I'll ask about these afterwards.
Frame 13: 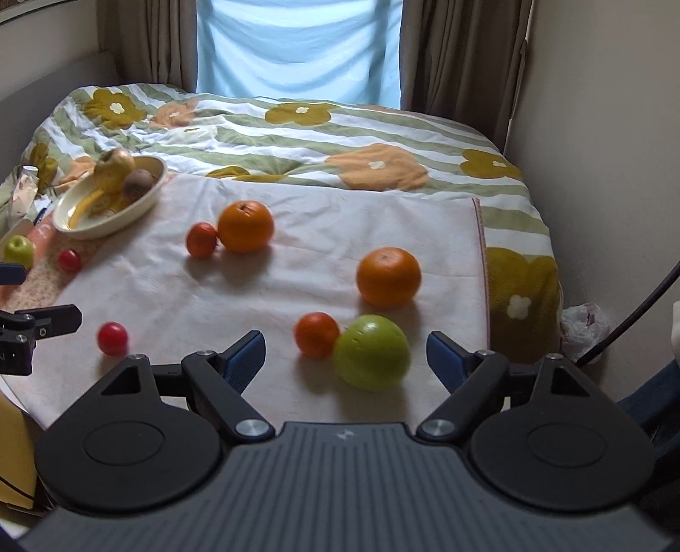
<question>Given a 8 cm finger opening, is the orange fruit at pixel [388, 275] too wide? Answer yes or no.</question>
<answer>no</answer>
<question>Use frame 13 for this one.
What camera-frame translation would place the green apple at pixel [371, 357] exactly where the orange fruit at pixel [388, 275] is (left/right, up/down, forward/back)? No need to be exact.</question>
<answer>right 2 cm; up 5 cm; forward 6 cm</answer>
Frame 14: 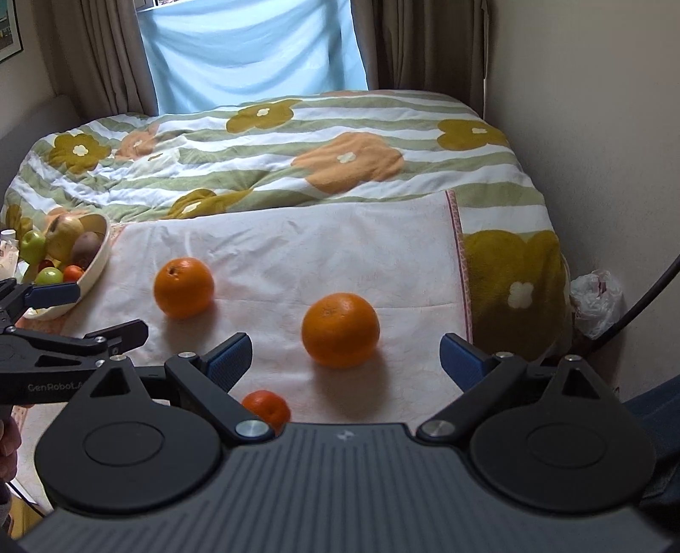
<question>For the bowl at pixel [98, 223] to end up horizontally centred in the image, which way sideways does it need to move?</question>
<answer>right</answer>
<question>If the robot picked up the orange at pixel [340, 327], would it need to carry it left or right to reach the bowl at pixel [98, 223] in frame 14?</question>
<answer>left</answer>
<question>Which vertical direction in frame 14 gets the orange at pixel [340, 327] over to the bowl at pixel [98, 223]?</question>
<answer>up</answer>
